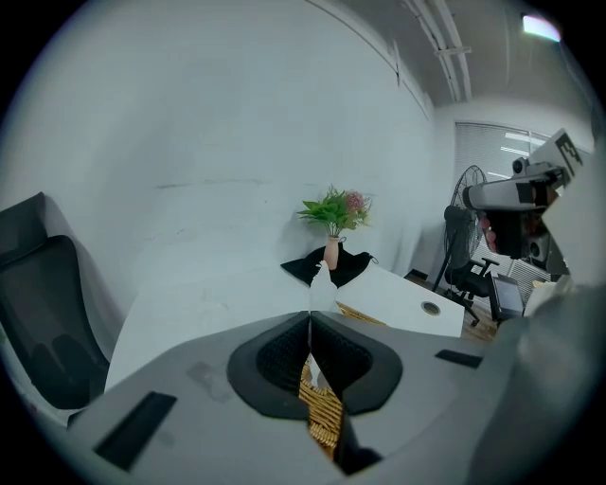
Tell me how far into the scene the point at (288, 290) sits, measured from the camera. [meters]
It's about 0.416 m away.
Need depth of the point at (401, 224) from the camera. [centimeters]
Roughly 114.7 cm.
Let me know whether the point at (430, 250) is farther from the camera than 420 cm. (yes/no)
no
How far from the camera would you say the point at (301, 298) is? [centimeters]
About 38.4 cm.
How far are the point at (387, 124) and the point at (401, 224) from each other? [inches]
It's about 32.9 in.
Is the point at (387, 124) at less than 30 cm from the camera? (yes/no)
no
